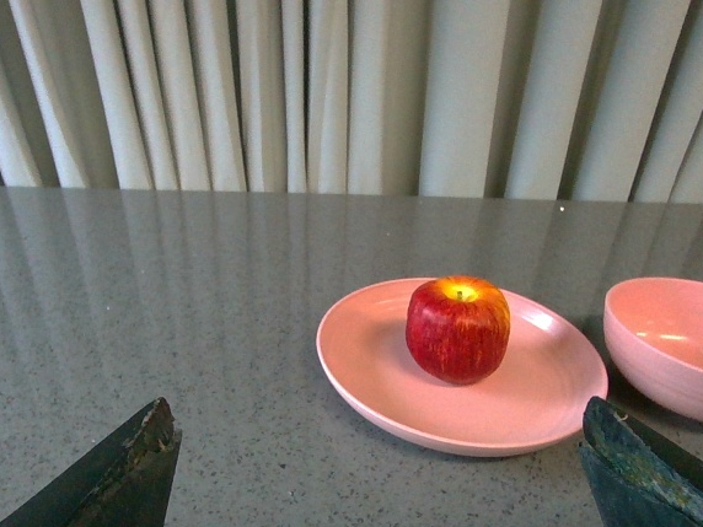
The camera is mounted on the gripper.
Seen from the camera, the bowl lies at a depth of 29 cm.
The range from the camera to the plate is 34 cm.
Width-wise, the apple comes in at 7 cm.
